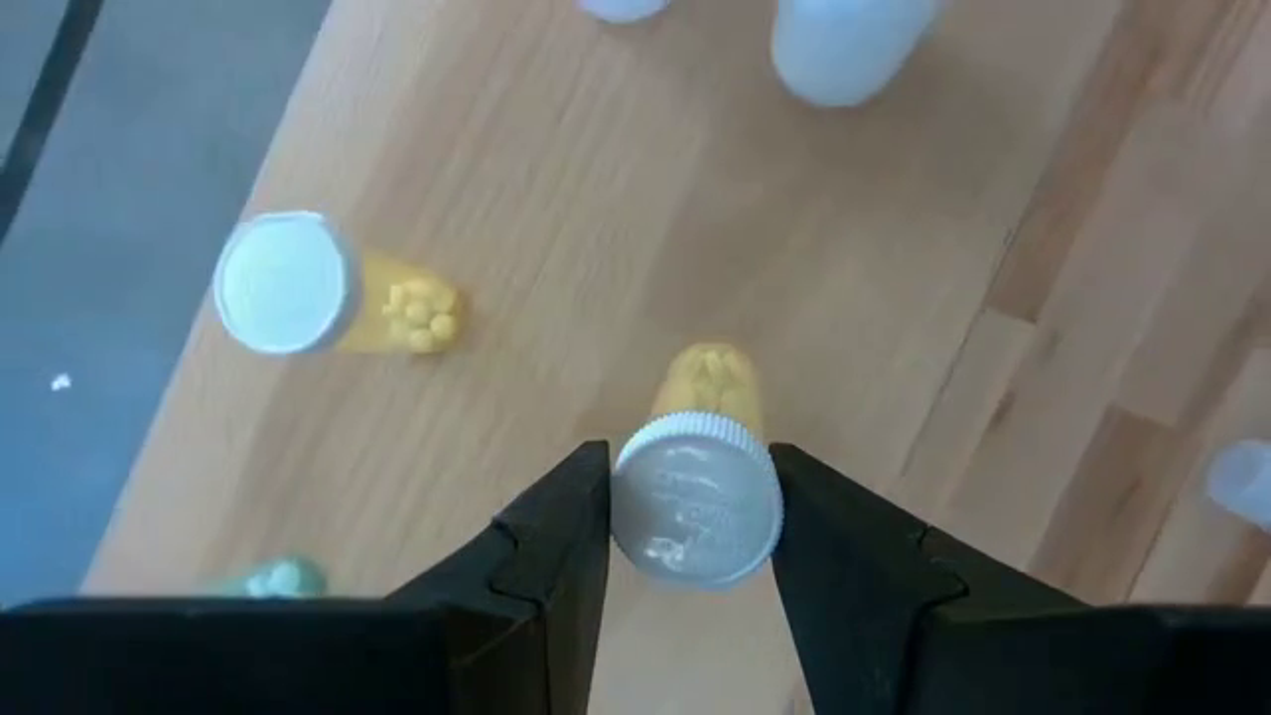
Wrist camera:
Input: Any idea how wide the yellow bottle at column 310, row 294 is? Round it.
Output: About 0.02 m
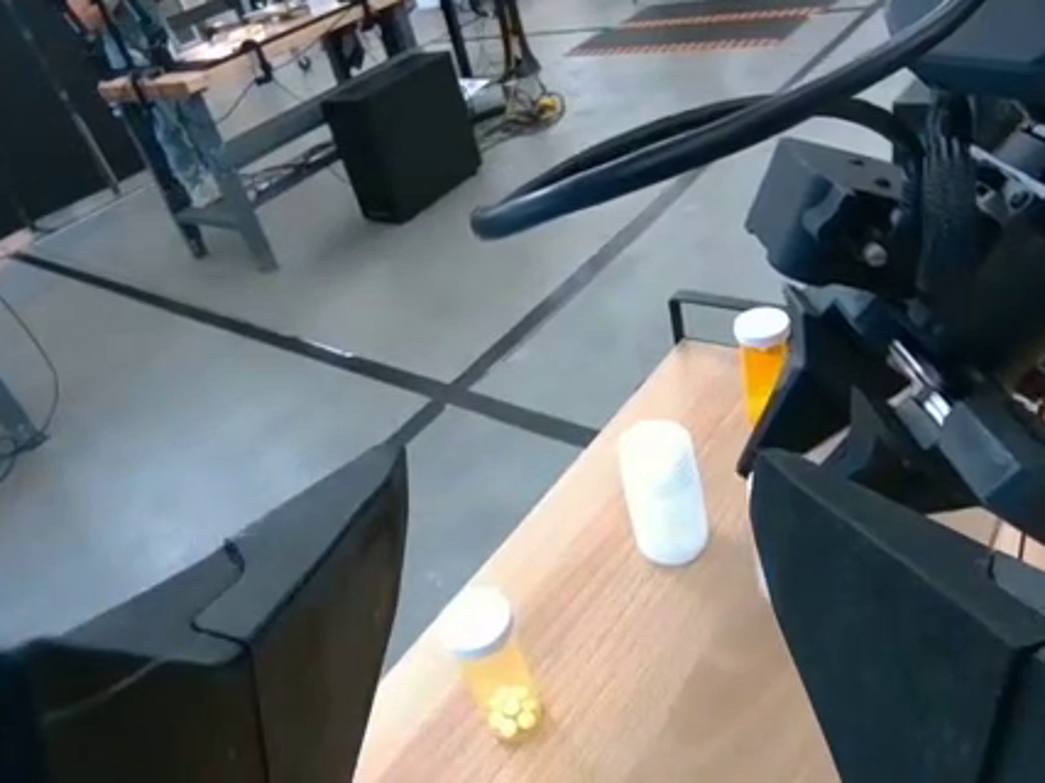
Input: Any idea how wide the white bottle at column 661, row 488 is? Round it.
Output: About 0.03 m
